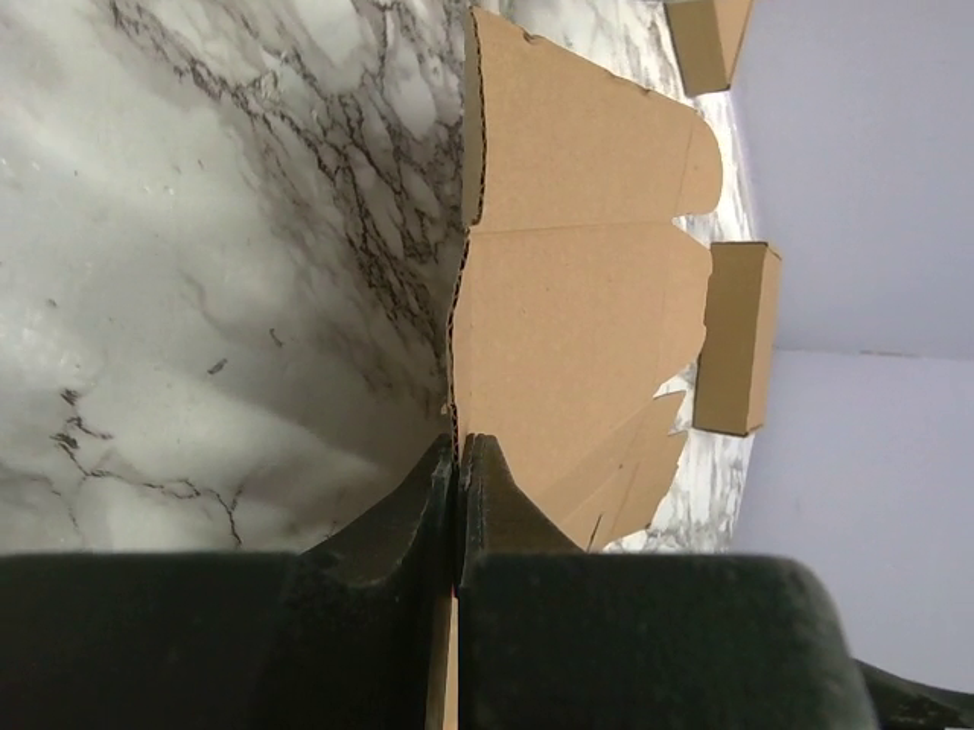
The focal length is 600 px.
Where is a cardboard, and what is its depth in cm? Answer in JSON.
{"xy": [746, 282], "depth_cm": 55.8}
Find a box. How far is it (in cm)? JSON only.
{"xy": [708, 29], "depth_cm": 41.0}
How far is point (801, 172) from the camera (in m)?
0.658
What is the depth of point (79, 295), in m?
0.131
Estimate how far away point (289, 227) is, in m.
0.174
